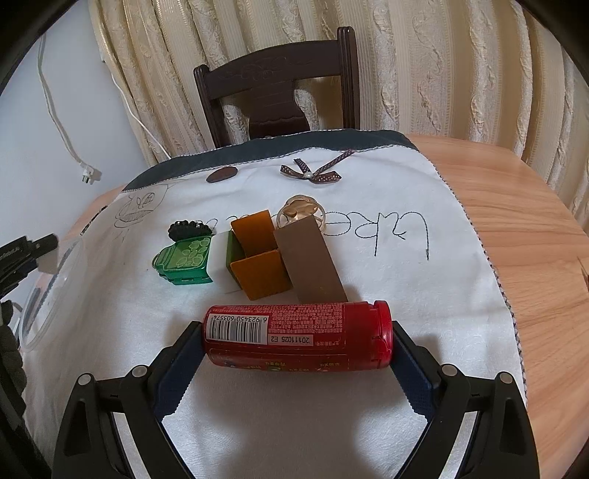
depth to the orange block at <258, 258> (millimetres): 128
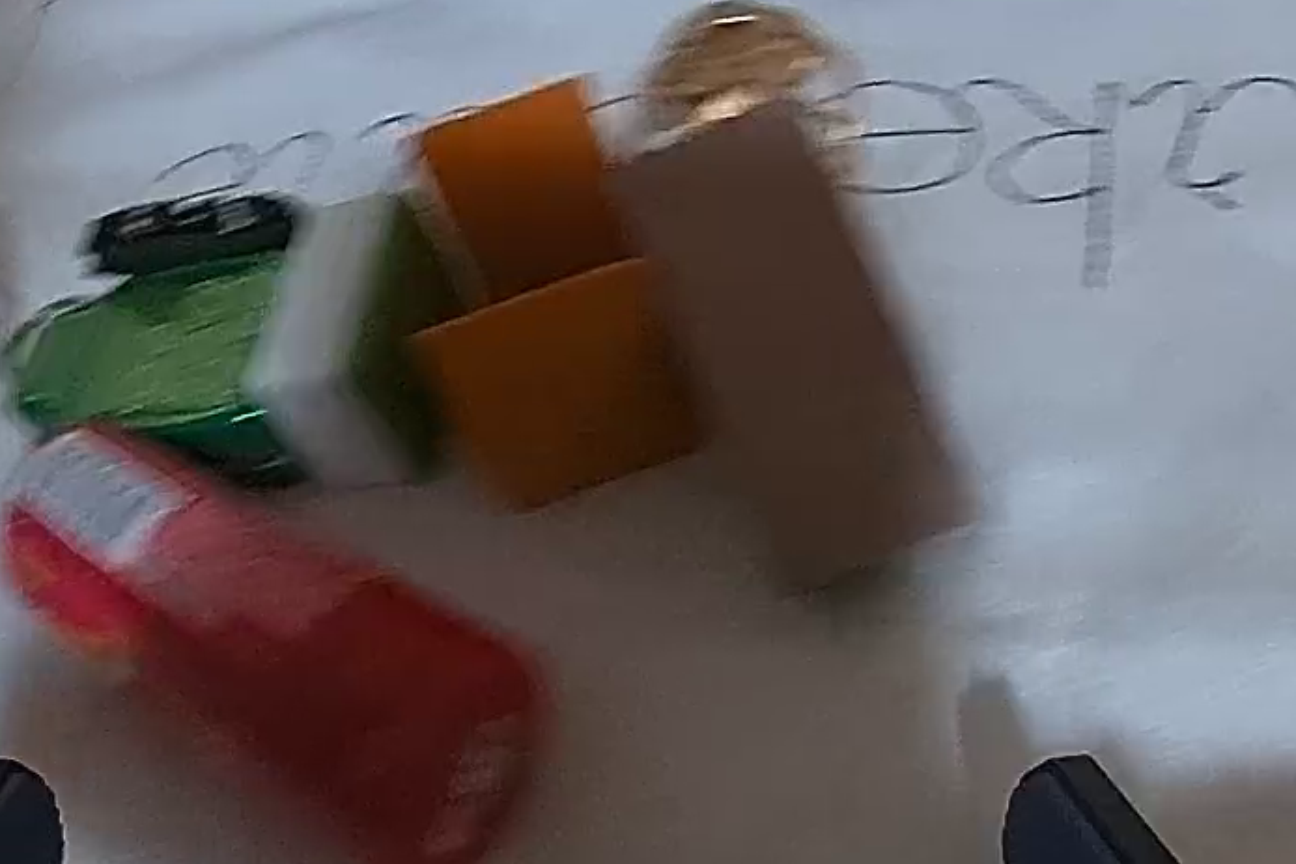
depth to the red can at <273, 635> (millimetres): 131
